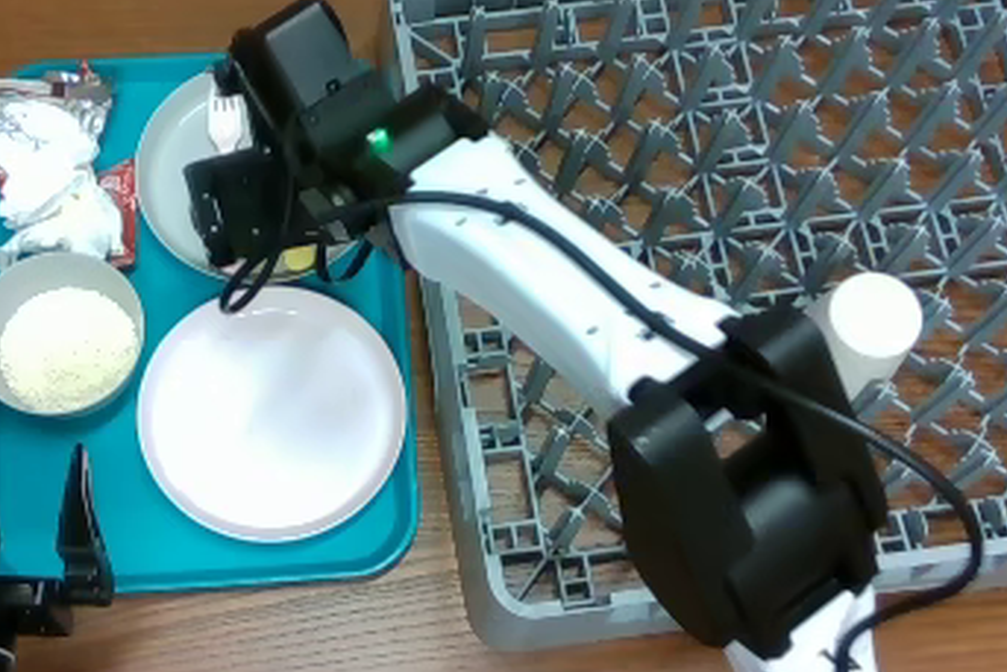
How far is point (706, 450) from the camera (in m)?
0.508
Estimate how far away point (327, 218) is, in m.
0.678
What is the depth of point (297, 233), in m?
0.815
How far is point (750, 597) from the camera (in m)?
0.536
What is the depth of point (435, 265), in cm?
64.6
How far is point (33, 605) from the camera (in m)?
0.685
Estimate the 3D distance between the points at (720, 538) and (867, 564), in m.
0.084
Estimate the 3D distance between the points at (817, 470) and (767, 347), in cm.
6.5
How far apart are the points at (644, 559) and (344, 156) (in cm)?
23.6
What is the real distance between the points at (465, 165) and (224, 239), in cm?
24.1
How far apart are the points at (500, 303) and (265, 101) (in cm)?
19.5
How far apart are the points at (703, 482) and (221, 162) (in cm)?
39.4
